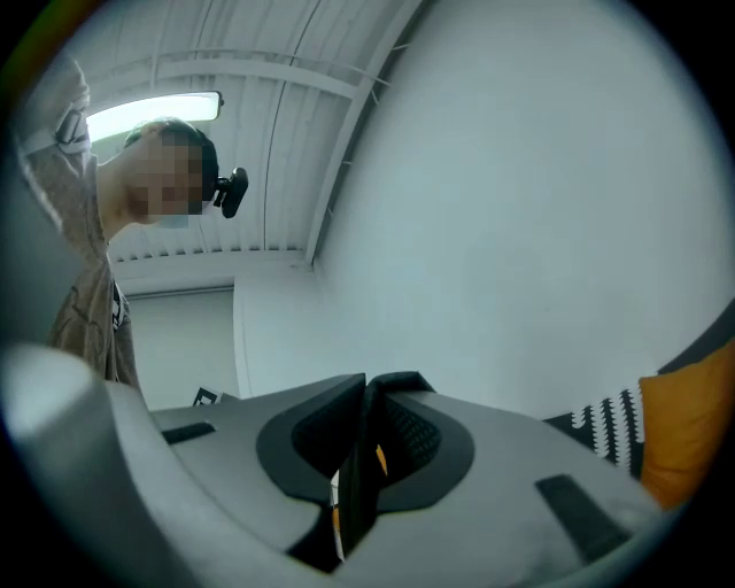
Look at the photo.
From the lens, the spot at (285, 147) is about 1.2 m away.
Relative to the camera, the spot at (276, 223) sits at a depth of 1.8 m.
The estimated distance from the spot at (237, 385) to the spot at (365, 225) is 1.9 m.
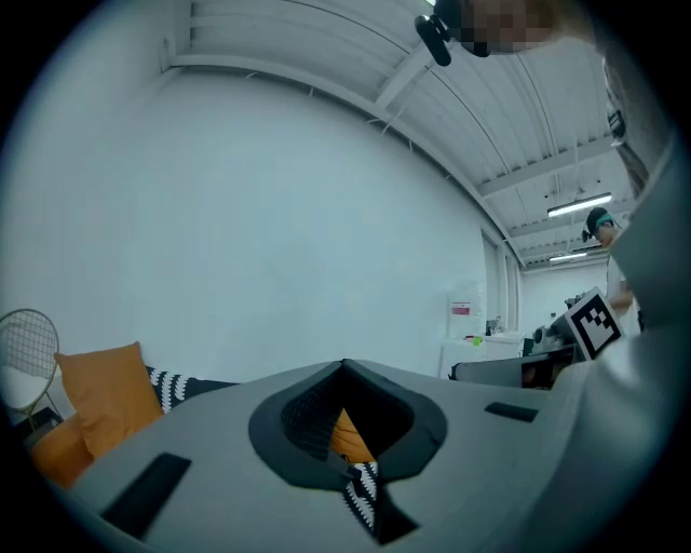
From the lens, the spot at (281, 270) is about 0.7 m away.
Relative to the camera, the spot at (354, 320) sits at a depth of 0.9 m.
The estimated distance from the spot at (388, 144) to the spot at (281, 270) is 1.6 m.
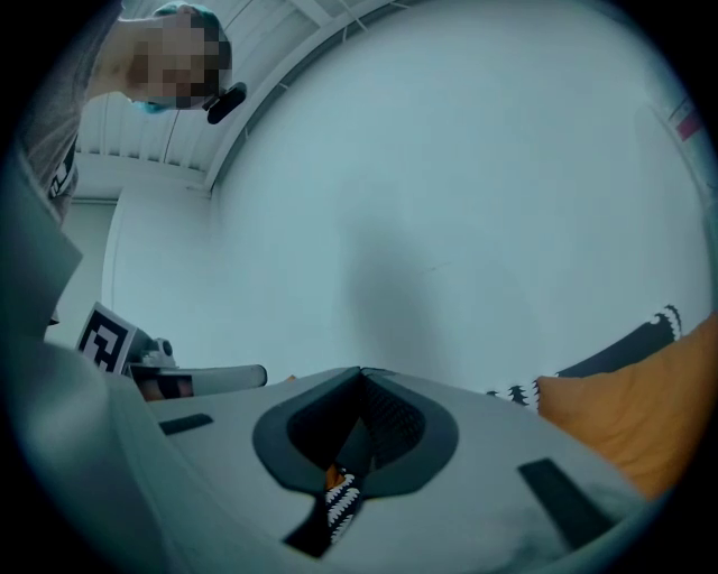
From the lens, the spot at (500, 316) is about 0.3 m away.
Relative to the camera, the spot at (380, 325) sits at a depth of 0.5 m.
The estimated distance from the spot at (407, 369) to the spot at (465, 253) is 0.4 m.
